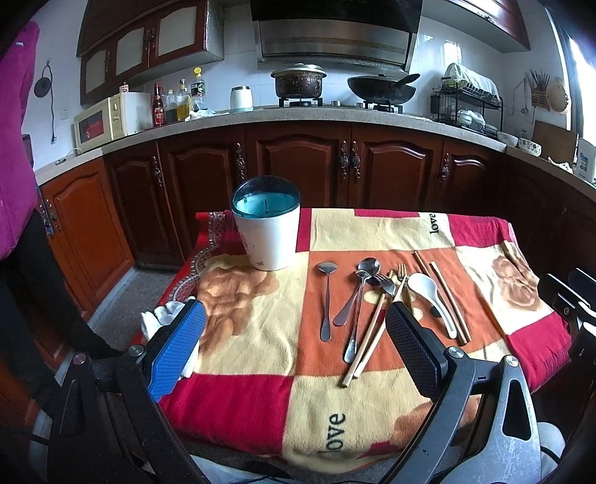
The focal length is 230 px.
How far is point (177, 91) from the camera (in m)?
0.97
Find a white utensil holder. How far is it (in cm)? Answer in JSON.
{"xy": [268, 231], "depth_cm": 36.6}
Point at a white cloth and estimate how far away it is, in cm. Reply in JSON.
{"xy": [164, 316], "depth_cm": 30.9}
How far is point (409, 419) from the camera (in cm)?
17.4
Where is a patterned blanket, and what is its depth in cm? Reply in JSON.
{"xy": [372, 409], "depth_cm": 19.5}
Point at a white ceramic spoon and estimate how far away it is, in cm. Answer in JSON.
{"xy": [428, 294], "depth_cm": 33.9}
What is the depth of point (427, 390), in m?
0.07
